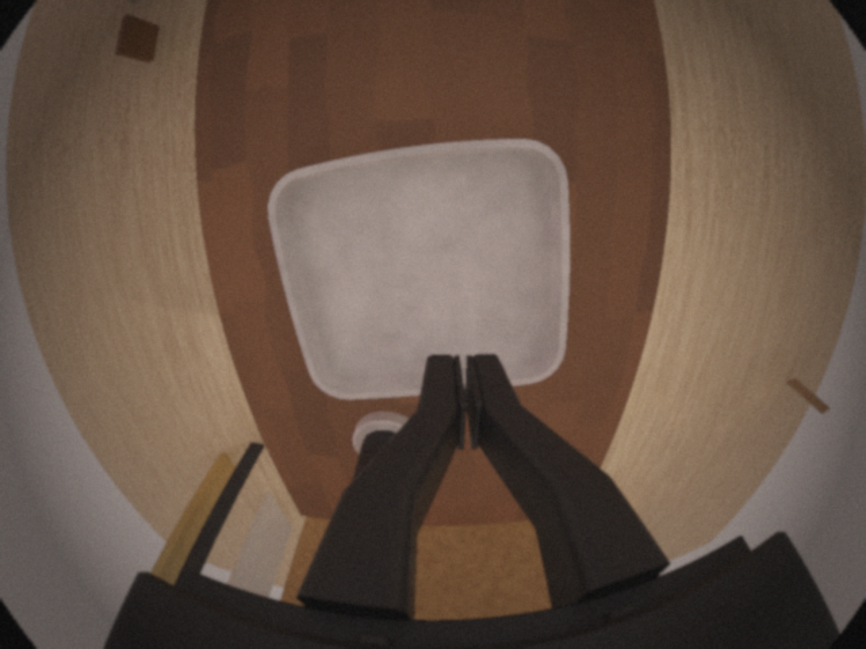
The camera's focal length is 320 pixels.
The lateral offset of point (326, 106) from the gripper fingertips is 4 in left.
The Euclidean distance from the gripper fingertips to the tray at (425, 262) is 9 in.
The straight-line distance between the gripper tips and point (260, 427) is 17 in.
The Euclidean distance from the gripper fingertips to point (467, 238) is 9 in.
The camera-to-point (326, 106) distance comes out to 10 in.
